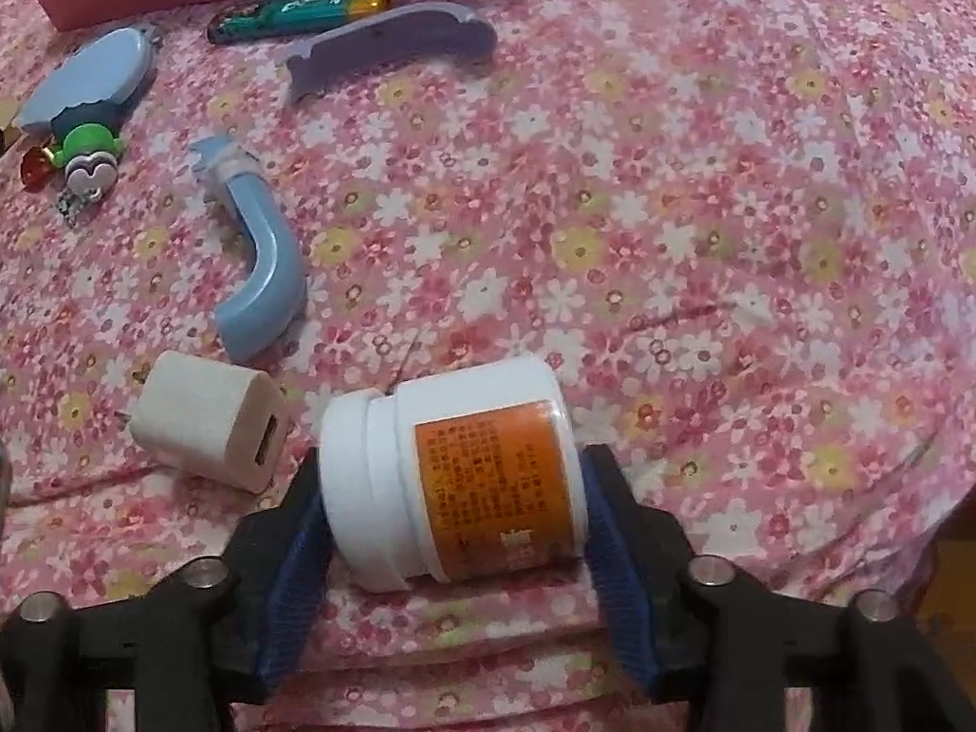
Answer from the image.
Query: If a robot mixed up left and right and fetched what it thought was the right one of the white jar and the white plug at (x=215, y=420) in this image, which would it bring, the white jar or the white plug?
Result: The white plug
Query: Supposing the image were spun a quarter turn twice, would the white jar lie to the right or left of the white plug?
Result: Left
